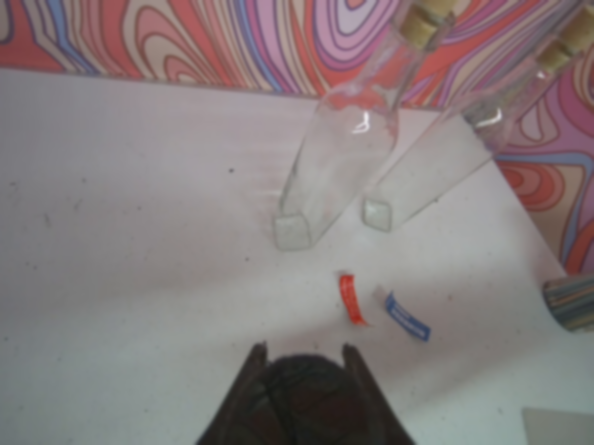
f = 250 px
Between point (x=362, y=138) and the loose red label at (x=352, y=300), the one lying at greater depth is the loose red label at (x=352, y=300).
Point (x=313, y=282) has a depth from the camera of 0.321 meters.
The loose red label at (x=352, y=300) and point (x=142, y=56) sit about 0.454 meters from each other.
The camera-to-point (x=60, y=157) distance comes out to 0.297 meters.
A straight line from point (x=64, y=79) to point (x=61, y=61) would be 0.041 meters long.
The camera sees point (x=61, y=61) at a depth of 0.356 meters.
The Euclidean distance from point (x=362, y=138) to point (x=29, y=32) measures 0.453 meters.
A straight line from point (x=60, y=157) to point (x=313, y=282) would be 0.333 meters long.
